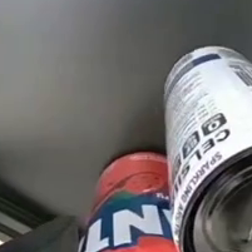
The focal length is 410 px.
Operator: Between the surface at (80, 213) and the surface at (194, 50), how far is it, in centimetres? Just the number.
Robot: 13.4
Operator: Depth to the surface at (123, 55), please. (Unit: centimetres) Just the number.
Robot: 24.4
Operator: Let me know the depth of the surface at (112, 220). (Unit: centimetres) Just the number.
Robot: 18.1
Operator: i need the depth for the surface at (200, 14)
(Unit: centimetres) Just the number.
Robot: 23.4
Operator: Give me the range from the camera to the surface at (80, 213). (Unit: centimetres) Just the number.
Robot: 28.1
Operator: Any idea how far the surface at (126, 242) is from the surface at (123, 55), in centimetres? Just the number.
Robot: 11.9
